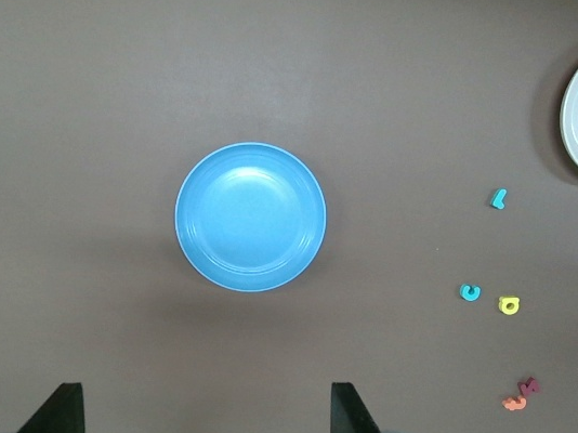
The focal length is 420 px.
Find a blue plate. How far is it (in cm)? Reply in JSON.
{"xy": [249, 217], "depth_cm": 56.7}
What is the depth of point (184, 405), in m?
0.620
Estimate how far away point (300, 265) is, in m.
0.562
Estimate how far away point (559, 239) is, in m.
0.578
